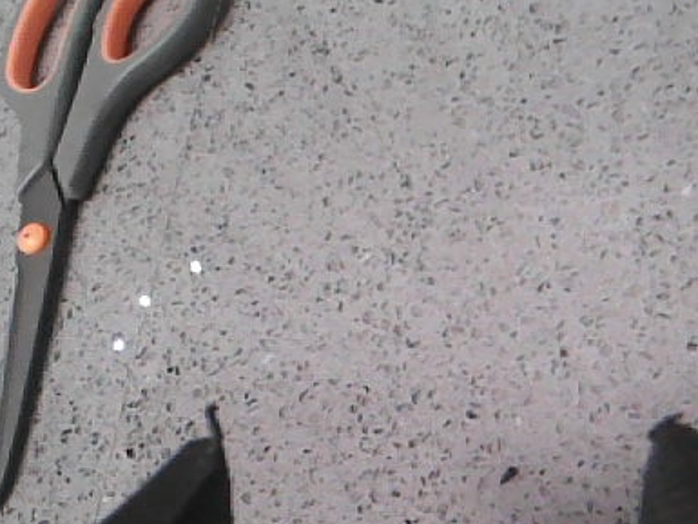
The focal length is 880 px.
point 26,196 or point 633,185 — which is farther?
point 26,196

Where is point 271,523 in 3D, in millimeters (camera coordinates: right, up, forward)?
(-20, -67, 231)

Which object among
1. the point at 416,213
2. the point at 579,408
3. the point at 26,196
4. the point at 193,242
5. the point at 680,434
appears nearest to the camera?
the point at 680,434

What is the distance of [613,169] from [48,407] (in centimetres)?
17.7

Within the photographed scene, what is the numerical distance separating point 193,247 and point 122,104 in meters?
0.061

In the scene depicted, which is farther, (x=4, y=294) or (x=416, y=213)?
(x=4, y=294)

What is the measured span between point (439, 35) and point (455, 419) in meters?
0.122

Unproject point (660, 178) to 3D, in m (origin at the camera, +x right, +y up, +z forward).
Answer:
(0.082, 0.022, 0.227)

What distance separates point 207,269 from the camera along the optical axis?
0.272 metres

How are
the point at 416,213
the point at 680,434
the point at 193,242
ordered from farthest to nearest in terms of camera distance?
1. the point at 193,242
2. the point at 416,213
3. the point at 680,434

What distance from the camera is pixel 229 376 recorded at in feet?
0.832

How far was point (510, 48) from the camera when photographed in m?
0.263

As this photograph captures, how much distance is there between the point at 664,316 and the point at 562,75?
80 mm

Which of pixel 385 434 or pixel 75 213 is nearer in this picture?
pixel 385 434

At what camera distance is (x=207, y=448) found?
0.363 feet

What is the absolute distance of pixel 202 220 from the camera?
280 mm

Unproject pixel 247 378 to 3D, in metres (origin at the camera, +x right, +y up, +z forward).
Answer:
(-0.028, -0.032, 0.251)

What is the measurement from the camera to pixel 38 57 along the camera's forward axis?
33.7cm

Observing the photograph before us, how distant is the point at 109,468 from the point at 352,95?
130 millimetres

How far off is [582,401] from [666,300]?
0.108 feet

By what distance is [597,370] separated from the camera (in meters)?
0.214

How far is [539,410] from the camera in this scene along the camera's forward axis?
0.215m

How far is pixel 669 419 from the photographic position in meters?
0.202
